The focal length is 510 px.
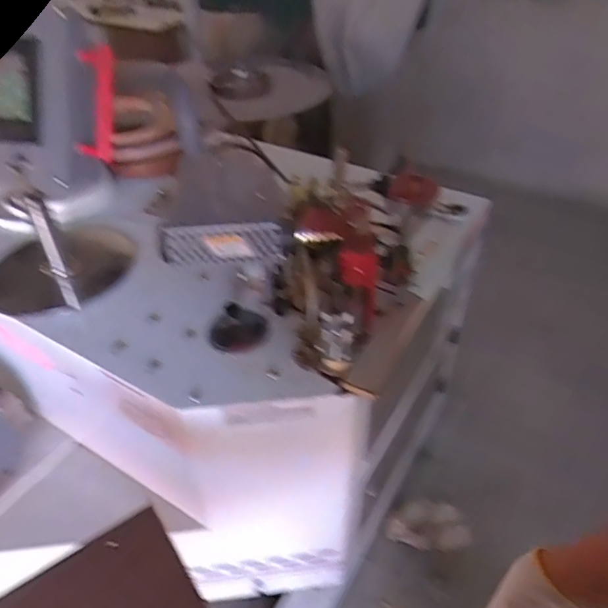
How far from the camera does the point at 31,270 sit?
1.093m

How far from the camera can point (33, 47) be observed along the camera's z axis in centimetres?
75.0

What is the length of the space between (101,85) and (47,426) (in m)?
0.889

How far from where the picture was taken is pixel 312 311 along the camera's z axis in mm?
910

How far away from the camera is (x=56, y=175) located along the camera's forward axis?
791mm

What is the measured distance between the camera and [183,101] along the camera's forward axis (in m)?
1.488

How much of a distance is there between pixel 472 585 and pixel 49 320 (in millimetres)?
1329

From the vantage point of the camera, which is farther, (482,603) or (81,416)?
(482,603)

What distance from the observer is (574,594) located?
495 millimetres

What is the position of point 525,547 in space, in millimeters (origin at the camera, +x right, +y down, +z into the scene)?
(739, 812, 1703)

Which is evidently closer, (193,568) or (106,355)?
(106,355)

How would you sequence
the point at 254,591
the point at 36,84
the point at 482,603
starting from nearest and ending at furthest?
1. the point at 36,84
2. the point at 254,591
3. the point at 482,603

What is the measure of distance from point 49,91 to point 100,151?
110 mm

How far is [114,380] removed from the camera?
87.2 centimetres

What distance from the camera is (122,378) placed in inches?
33.88

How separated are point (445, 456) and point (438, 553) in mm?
357

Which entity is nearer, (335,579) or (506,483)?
(335,579)

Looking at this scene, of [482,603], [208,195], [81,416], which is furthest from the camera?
[482,603]

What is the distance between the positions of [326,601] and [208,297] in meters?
0.897

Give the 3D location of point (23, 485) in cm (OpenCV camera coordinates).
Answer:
(-63.7, 41.3, 115.7)

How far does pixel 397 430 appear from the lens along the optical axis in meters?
1.734

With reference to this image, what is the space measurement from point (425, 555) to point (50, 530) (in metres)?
1.002

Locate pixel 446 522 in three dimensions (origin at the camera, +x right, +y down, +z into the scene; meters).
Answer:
(0.436, 0.667, 1.559)
